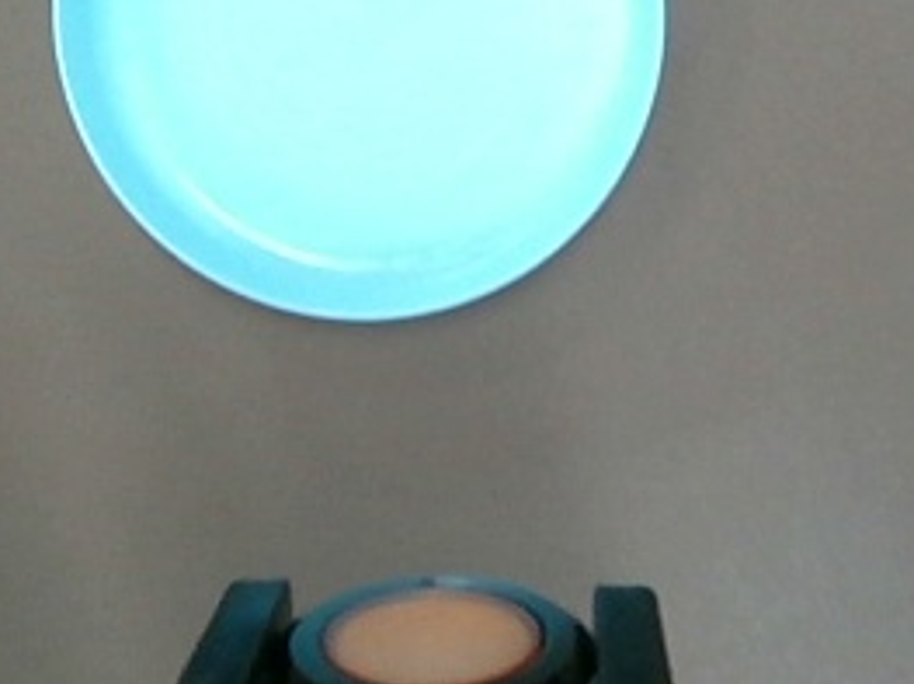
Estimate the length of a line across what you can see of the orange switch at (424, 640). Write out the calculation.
Actual size ≈ 2.3 cm
Edges: (324, 640), (540, 640)
Size in the image = 540 - 324 = 216 px
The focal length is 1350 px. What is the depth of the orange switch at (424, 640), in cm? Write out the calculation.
Distance = focal length × actual size / size in the image = 1350 × 2.3 / 216 = 14.4 cm
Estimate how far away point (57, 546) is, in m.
0.45
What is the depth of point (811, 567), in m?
0.46
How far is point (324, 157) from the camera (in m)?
0.43
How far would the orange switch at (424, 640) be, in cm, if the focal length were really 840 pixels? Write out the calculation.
Distance = focal length × actual size / size in the image = 840 × 2.3 / 216 = 8.9 cm
